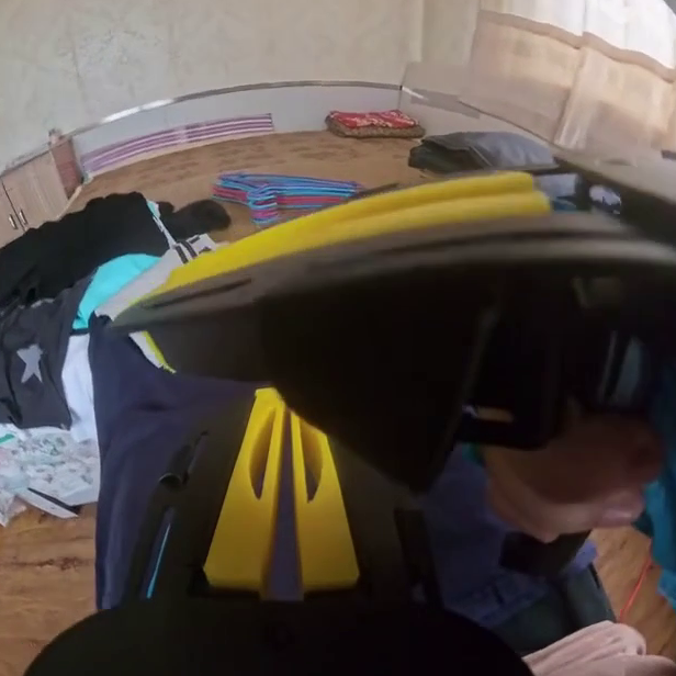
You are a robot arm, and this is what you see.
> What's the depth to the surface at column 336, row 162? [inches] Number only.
55.2
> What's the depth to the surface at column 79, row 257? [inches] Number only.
20.0
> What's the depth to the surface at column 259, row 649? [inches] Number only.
1.3
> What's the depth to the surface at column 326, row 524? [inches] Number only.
2.6
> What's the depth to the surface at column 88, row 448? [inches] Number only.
17.9
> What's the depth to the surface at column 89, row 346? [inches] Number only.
14.1
